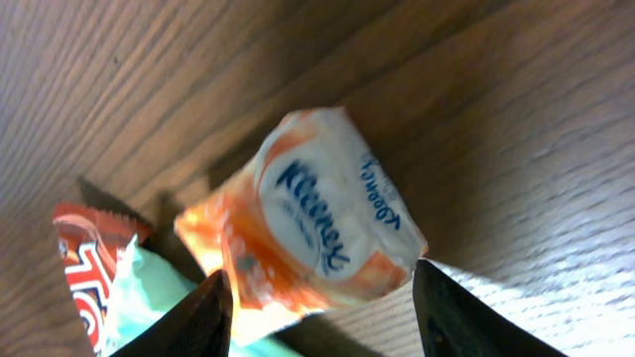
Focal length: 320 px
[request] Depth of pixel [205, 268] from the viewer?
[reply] roughly 12cm
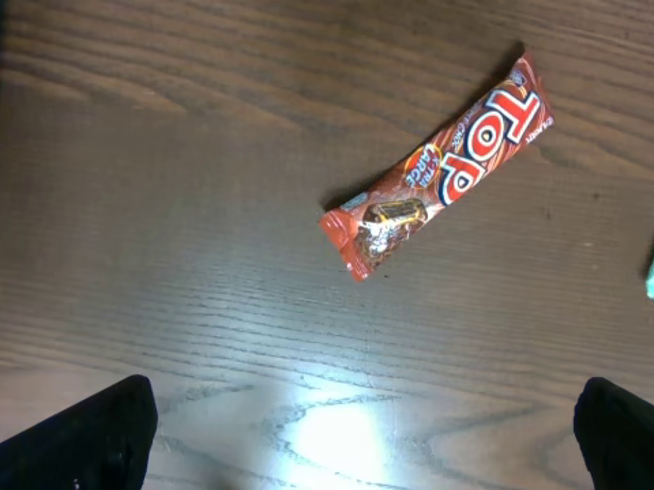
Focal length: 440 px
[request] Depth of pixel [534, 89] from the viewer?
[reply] roughly 27cm
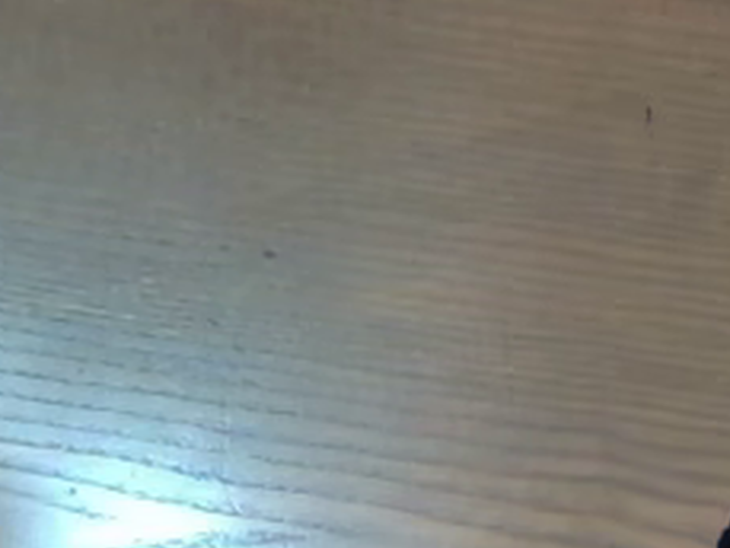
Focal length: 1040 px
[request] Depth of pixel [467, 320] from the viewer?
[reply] roughly 33cm
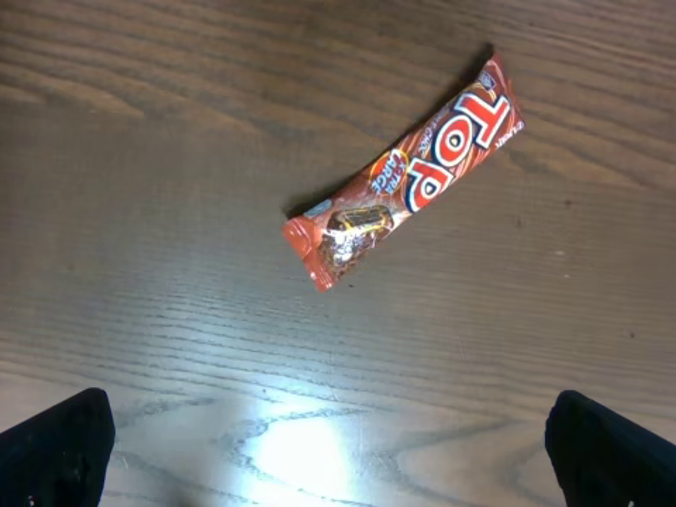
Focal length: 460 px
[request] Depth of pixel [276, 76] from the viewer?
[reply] roughly 29cm
